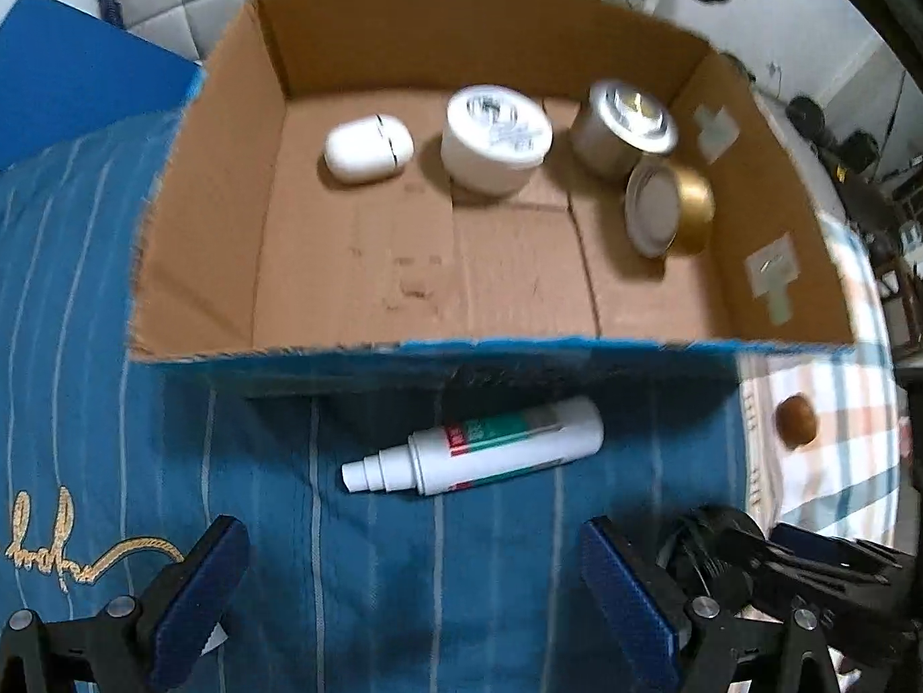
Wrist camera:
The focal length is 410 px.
(1) What's the white tube's width?
(1) 4.6 centimetres
(2) 1.9 centimetres
(3) 7.2 centimetres
(4) 2.9 centimetres
Solution: (4)
(2) how far away is the silver tin located at (x=622, y=127) from the camera in this shot
(1) 28.3 centimetres
(2) 43.2 centimetres
(3) 18.5 centimetres
Solution: (3)
(3) Nearer to camera: the cardboard box, or the white jar?
(1) the white jar
(2) the cardboard box
Solution: (2)
(4) Can you tell me which is farther away, the white case or the gold tin located at (x=673, y=209)?
(1) the white case
(2) the gold tin
Solution: (1)
